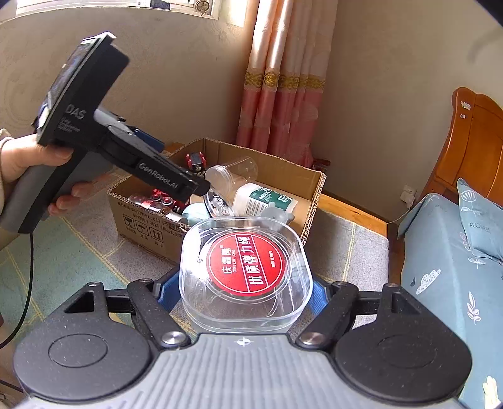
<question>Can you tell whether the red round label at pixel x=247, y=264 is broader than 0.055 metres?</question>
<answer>No.</answer>
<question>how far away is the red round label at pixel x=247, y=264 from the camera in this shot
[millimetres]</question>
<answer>The red round label at pixel x=247, y=264 lies at roughly 116 millimetres from the camera.</answer>
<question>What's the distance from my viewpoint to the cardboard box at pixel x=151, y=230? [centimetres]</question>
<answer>Looking through the camera, the cardboard box at pixel x=151, y=230 is about 27.7 centimetres away.</answer>
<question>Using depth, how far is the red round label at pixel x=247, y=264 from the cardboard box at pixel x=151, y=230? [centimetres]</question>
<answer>Measured in 3D, the distance from the red round label at pixel x=247, y=264 to the cardboard box at pixel x=151, y=230 is 19.9 centimetres.</answer>
